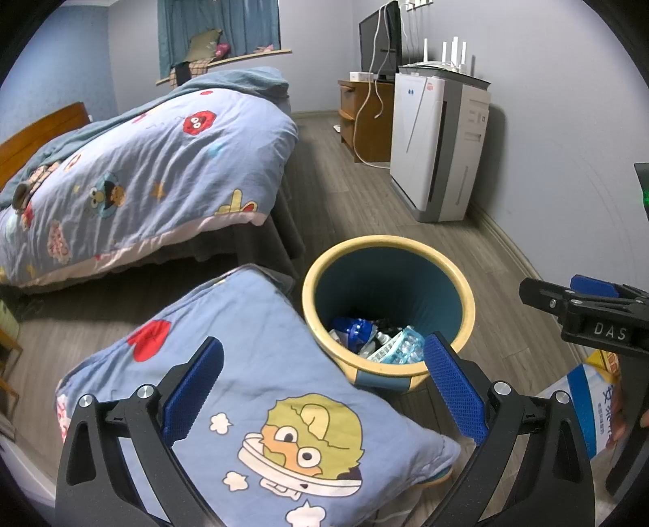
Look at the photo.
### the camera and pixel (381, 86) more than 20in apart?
yes

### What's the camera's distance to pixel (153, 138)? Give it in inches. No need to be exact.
16in

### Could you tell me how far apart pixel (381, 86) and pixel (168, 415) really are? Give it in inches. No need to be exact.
58in

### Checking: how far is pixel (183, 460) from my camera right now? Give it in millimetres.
206mm

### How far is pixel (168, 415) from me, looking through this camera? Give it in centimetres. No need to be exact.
6cm

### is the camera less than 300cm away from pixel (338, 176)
yes

